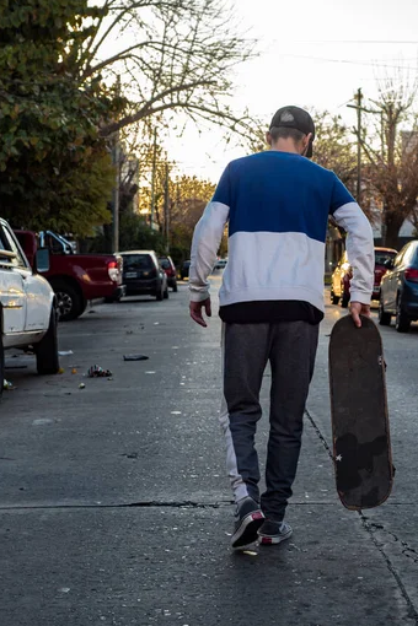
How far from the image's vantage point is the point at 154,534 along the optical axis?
5760mm

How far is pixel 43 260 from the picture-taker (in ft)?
47.9

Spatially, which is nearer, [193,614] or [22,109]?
[193,614]

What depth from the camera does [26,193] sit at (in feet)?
73.2

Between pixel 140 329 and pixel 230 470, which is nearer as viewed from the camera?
pixel 230 470

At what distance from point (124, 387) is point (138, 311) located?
62.7ft

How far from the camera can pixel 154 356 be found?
16359 millimetres

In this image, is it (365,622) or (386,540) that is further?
(386,540)

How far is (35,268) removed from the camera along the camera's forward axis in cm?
1480

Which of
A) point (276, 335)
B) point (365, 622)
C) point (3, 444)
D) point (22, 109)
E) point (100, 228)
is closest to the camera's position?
point (365, 622)

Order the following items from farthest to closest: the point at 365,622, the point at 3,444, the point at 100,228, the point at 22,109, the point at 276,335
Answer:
the point at 100,228, the point at 22,109, the point at 3,444, the point at 276,335, the point at 365,622

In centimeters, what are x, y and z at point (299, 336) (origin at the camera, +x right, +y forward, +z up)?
(39, 543, -10)

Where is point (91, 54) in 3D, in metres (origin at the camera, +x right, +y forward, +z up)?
(-2.75, 29.46, 6.07)

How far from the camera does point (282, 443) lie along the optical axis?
5508 mm

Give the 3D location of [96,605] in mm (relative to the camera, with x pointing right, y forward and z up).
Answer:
(-416, 4604, -1083)

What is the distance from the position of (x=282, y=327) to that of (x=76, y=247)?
47.1 m

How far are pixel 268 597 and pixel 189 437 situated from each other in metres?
4.19

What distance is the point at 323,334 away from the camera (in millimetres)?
19982

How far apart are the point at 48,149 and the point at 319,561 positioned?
52.6ft

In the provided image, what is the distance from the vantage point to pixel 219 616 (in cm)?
442

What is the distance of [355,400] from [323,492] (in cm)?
126

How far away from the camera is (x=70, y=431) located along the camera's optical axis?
9293mm

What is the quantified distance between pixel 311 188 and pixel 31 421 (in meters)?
5.12
